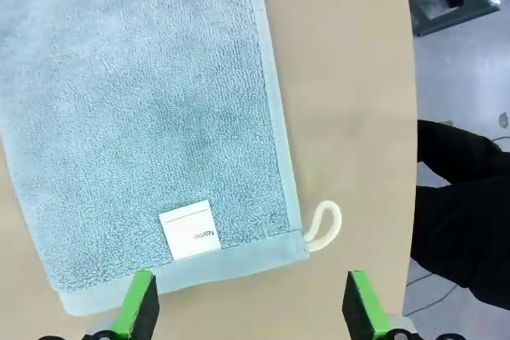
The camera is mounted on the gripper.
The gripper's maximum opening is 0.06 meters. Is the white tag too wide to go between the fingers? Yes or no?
No.
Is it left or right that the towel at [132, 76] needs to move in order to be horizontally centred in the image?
right
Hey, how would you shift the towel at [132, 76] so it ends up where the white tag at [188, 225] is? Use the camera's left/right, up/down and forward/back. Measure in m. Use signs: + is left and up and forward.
[-0.029, -0.086, +0.030]
